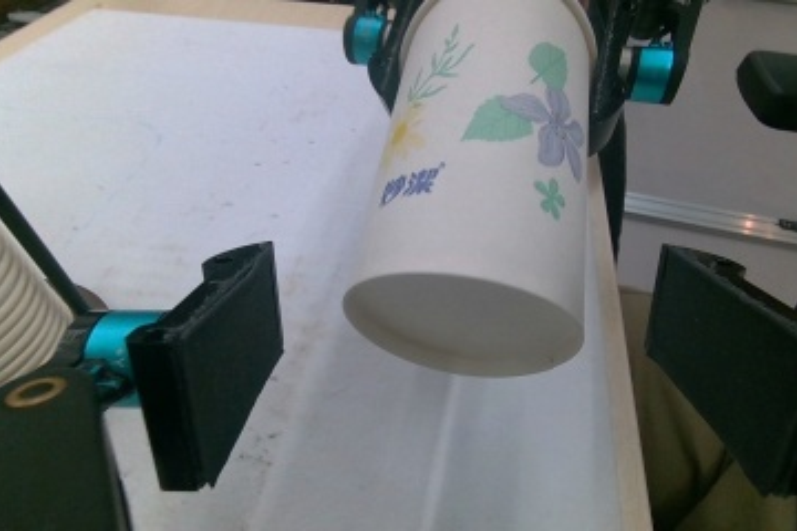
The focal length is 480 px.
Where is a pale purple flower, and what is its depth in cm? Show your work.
Position in the image: (563, 131)
Opposite edges: (531, 96), (582, 172)
Size in pixels = √((582 - 531)² + (172 - 96)²) = 92 px
Actual size ≈ 2.0 cm
Depth = focal length × actual size / size in pixels = 480 × 2.0 / 92 = 10.4 cm
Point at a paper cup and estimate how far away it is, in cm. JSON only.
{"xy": [463, 299], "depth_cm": 9.0}
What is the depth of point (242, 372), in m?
0.083
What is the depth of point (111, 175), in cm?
31.5
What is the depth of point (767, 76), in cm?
31.3
